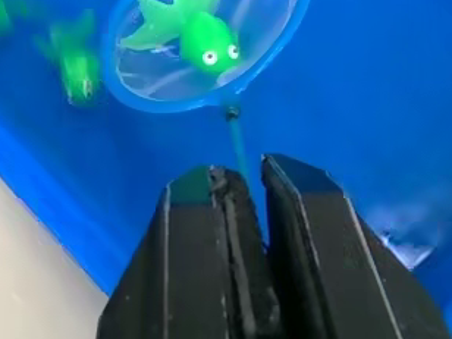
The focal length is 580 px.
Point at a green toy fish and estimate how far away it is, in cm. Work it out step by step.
Pixel: (190, 34)
Opposite edges: (138, 6), (236, 36)
Size in the image = sqrt((236 - 138)**2 + (36 - 6)**2) = 102 px
Physical size ~ 3.4 cm
Distance = focal length * physical size / size in the image = 580 * 3.4 / 102 = 19.3 cm
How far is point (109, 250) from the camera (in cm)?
16.3
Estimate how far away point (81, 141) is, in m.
0.237
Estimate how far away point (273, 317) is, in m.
0.062
